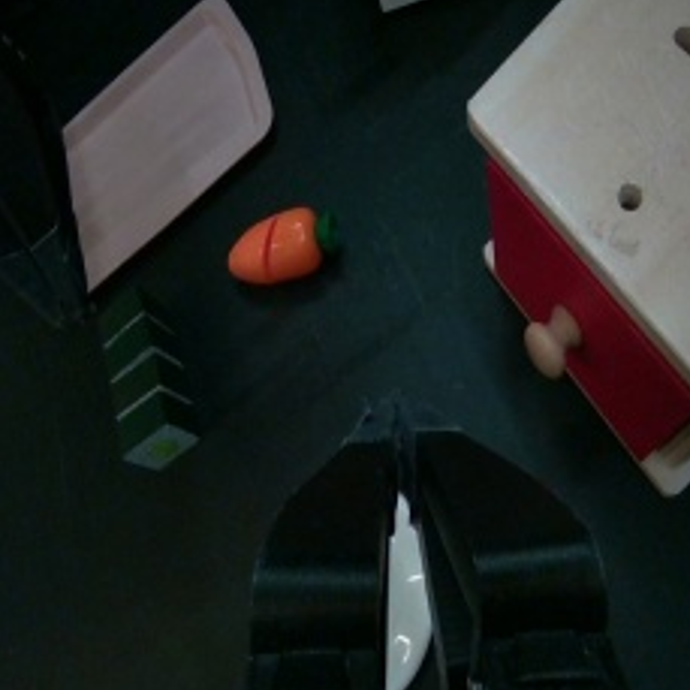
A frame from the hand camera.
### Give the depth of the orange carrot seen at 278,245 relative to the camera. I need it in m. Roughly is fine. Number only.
0.33

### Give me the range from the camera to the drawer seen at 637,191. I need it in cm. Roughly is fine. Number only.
18

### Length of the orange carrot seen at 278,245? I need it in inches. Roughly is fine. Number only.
3

